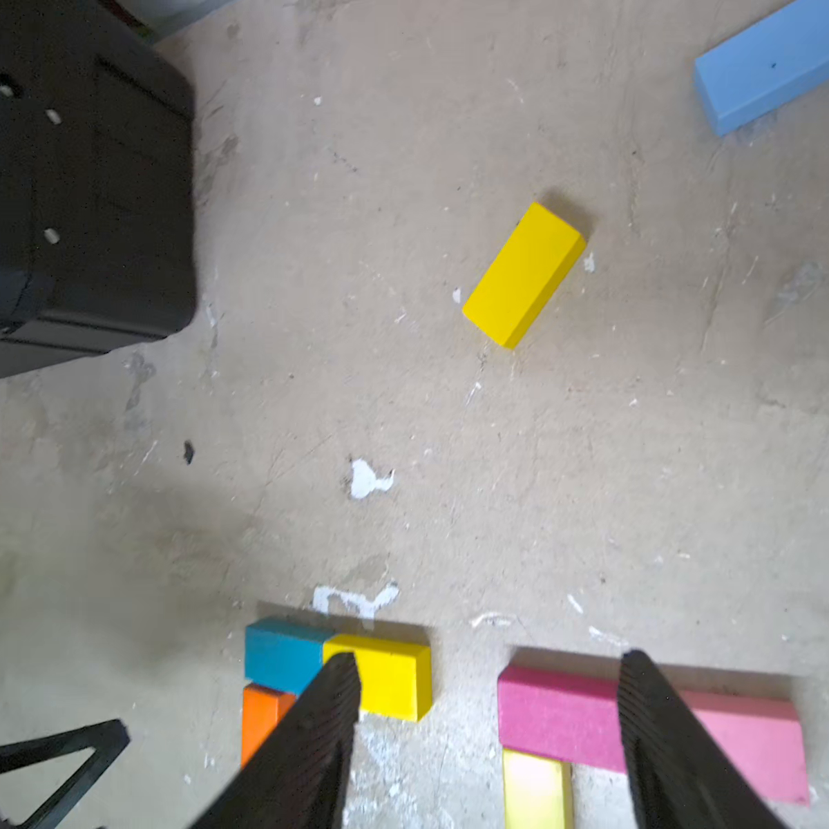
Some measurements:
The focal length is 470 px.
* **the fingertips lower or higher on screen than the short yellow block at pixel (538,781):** higher
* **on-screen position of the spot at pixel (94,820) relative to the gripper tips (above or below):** below
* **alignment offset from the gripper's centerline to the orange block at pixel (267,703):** 12.7 centimetres left; 17.6 centimetres down
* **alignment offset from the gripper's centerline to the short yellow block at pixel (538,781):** 2.4 centimetres right; 14.2 centimetres down
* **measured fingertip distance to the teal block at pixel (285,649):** 21.9 centimetres
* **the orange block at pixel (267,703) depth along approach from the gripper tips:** 10.9 centimetres
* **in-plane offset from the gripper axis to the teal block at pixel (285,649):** 11.4 centimetres left; 14.4 centimetres down
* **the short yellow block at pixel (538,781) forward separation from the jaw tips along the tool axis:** 5.5 centimetres
